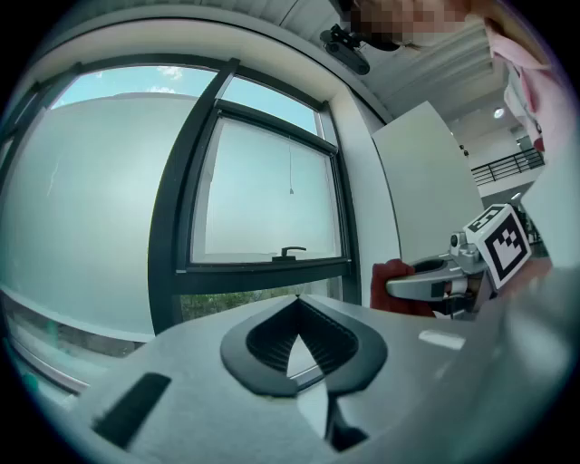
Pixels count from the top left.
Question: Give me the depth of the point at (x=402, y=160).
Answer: 62 centimeters

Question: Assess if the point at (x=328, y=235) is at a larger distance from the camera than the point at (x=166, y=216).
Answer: yes

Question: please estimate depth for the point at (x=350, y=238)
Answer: 81 centimeters

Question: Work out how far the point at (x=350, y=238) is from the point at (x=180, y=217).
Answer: 86 centimeters

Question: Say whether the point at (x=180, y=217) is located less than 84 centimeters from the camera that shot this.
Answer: yes

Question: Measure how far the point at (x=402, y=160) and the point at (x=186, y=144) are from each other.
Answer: 108 centimeters

